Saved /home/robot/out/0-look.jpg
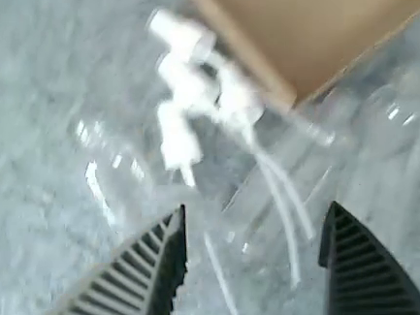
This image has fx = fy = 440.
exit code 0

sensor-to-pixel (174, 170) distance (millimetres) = 287
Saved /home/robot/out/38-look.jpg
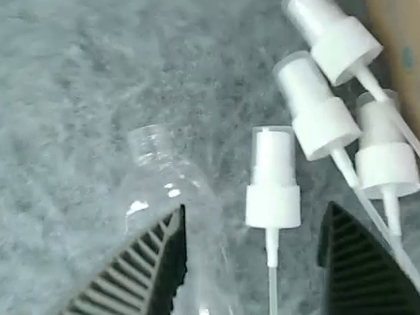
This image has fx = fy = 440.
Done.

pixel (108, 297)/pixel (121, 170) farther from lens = pixel (121, 170)
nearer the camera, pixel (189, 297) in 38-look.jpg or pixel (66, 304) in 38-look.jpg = pixel (66, 304) in 38-look.jpg
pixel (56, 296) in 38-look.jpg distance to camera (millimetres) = 198
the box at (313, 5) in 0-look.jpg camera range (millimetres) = 284
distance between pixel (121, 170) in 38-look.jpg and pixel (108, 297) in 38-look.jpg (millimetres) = 100
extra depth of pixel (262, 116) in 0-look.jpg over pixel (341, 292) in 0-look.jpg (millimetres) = 186
